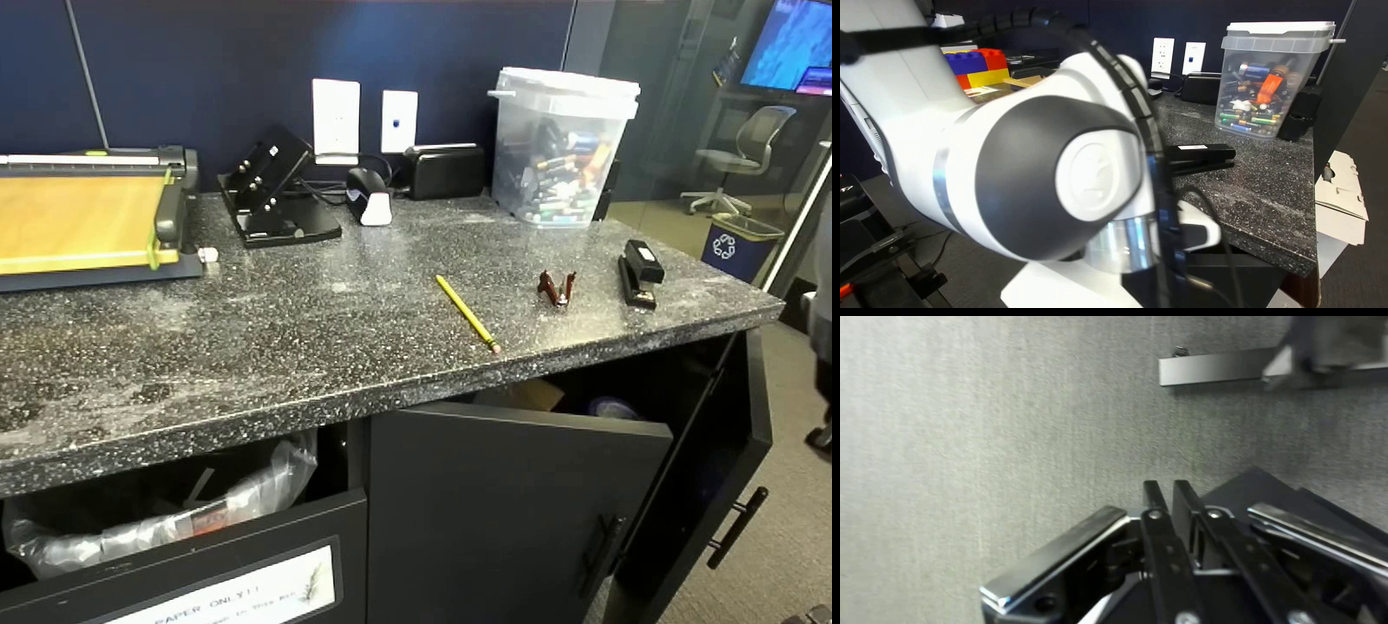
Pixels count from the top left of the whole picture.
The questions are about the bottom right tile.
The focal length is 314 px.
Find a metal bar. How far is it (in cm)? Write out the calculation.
Pixel: (1213, 368)
Endpoints: (1214, 353), (1217, 382)
Size in the image = √((1217 − 1214)² + (382 − 353)²) = 29 px
Real size ≈ 7.0 cm
Depth = focal length × real size ÷ size in the image = 314 × 7.0 ÷ 29 = 75.8 cm
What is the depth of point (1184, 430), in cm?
89.7
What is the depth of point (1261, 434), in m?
0.83
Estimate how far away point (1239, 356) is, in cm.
77.2
